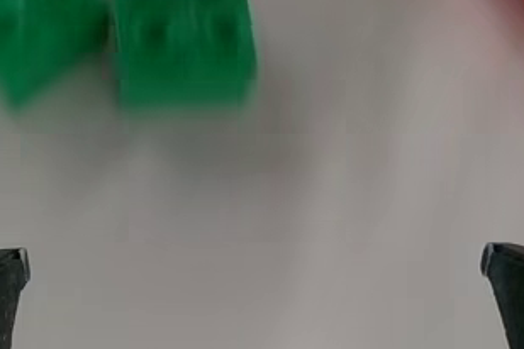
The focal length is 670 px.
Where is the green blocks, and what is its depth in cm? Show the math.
Pixel: (185, 29)
Opposite edges: (113, 34), (251, 30)
Apparent size = sqrt((251 - 113)^2 + (34 - 30)^2) = 138 px
Physical size ≈ 3.2 cm
Depth = focal length * physical size / apparent size = 670 * 3.2 / 138 = 15.5 cm
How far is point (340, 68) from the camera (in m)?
0.18
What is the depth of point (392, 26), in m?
0.19
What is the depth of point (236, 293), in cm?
16.2
